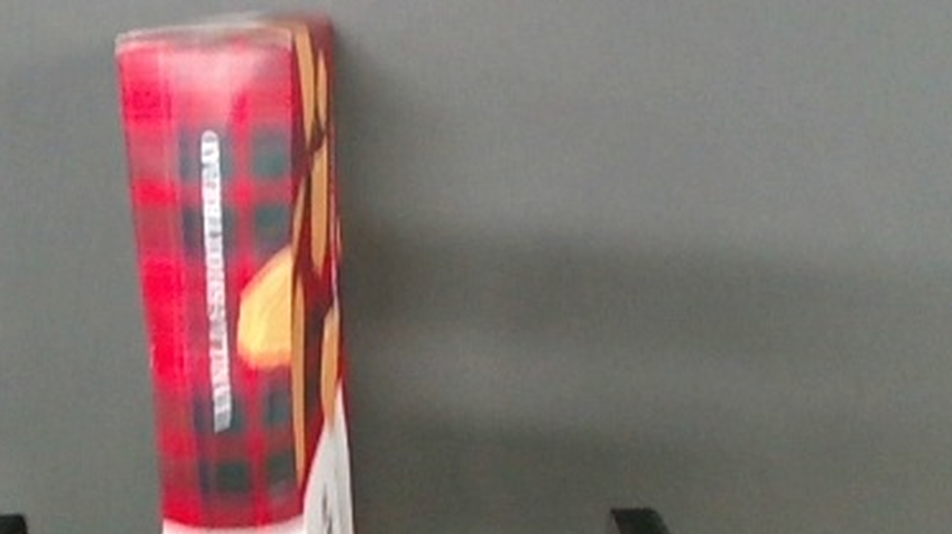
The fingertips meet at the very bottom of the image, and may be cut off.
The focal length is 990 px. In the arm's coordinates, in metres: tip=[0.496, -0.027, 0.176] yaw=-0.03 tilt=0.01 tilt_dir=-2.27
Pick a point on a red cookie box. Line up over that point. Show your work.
Red cookie box: pixel (241, 338)
Going straight down, the gripper lands at: (349, 270)
Offset right in the image ≈ -0.022 m
Offset up in the image ≈ 0.007 m (measured in the arm's xy plane; from this camera angle, the point appears below the landing spot)
Image right, in the arm's axes = (cos(yaw), sin(yaw)) = (cos(-0.03), sin(-0.03)) = (1.000, -0.030)
Image up, in the arm's axes = (-sin(yaw), cos(yaw)) = (0.030, 1.000)
Move = offset right × image right + offset up × image up = -0.022 × (1.000, -0.030) + 0.007 × (0.030, 1.000) = (-0.022, 0.008) m
Target = tip + move = (0.496, -0.027) + (-0.022, 0.008) = (0.474, -0.019) m
Length of the move = √((-0.022)² + 0.008²) = 0.023 m
Lined up to begin with (within 0.02 m)? 0.023 ≥ 0.02, so no
